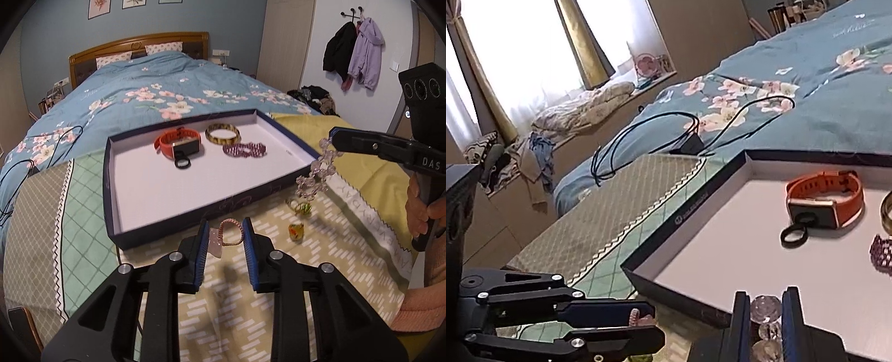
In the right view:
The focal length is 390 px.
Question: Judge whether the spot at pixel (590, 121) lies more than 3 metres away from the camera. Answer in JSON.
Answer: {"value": false}

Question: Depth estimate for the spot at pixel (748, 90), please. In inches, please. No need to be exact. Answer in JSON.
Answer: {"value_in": 41}

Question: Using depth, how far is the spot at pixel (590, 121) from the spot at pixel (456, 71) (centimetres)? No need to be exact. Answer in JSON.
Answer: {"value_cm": 95}

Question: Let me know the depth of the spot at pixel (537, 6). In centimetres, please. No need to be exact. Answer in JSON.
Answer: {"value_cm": 236}

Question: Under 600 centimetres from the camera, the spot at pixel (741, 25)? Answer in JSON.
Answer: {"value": true}

